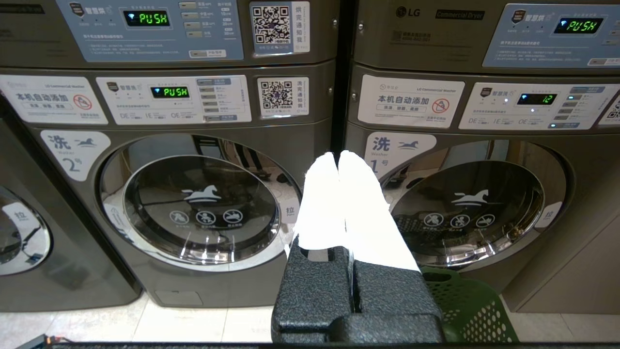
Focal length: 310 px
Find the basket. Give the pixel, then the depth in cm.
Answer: (465, 310), 109.6 centimeters
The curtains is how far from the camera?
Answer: I don't see any curtains in this image.
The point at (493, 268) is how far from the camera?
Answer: Roughly 101.5 centimeters from the viewpoint.
